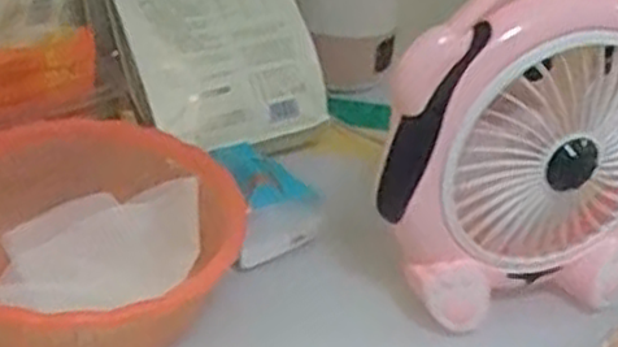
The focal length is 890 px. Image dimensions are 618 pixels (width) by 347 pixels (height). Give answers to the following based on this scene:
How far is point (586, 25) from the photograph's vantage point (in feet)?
2.143

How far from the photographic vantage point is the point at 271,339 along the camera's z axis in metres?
0.773

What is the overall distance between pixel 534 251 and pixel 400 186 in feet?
0.444

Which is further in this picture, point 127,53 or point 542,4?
point 127,53

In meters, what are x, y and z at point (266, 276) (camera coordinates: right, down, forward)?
(-0.036, 0.087, 0.760)

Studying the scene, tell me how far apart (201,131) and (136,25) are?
0.117 metres

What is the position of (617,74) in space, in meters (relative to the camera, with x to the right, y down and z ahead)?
(0.220, -0.071, 0.654)

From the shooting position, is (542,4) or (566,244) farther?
(566,244)

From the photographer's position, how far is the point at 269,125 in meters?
0.860

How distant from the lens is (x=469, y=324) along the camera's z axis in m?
0.713

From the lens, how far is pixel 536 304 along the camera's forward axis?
0.781m

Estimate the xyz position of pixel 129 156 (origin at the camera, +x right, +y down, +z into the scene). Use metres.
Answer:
(-0.155, -0.014, 0.760)

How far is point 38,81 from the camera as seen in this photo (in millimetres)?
755

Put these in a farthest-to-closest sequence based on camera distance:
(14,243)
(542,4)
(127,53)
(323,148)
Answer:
(323,148)
(127,53)
(14,243)
(542,4)

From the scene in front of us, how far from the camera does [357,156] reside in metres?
0.943

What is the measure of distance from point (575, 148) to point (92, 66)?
419 mm

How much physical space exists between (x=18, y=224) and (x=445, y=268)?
353mm

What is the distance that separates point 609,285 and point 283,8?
396mm

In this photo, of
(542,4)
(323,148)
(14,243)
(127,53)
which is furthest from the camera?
(323,148)

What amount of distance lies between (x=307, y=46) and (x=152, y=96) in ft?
0.556

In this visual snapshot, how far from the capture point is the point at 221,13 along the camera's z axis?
87.1 centimetres

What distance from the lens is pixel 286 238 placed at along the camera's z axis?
76.6cm

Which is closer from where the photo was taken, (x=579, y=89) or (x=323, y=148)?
(x=579, y=89)
